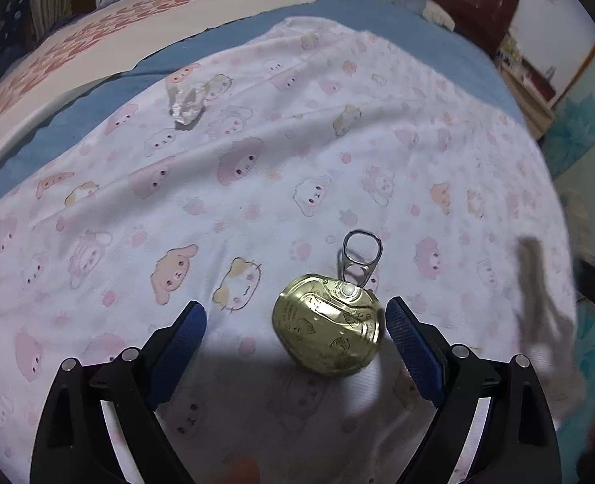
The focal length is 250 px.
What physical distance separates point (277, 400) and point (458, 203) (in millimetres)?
188

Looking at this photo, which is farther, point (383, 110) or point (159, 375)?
point (383, 110)

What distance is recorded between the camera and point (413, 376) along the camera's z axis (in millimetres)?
78

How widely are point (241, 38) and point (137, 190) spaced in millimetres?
286

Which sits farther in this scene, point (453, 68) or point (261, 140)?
point (453, 68)

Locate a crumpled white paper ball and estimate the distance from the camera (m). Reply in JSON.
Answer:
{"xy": [187, 101], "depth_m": 0.163}

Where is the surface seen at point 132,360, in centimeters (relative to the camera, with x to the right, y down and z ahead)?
(-5.5, 4.0, 6.2)

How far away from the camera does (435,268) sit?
13.8 cm

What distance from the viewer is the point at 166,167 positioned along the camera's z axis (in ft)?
0.414

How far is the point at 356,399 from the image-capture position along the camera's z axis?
9.8cm

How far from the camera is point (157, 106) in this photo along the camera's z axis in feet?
0.520

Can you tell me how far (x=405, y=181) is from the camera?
0.552 ft

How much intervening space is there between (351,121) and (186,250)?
15.0cm

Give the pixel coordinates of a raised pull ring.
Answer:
[360,258]

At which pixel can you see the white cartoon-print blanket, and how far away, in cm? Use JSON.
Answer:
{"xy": [254, 174], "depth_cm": 14.9}

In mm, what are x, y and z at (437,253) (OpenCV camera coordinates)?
(92, 7, 144)

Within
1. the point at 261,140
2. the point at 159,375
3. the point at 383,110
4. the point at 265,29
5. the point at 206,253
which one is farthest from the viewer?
the point at 265,29

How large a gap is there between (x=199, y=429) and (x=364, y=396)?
78mm

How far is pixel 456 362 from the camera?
62mm

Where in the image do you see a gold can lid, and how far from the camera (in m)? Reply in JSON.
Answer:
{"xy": [327, 326], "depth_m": 0.115}

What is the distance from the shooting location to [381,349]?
4.40 inches
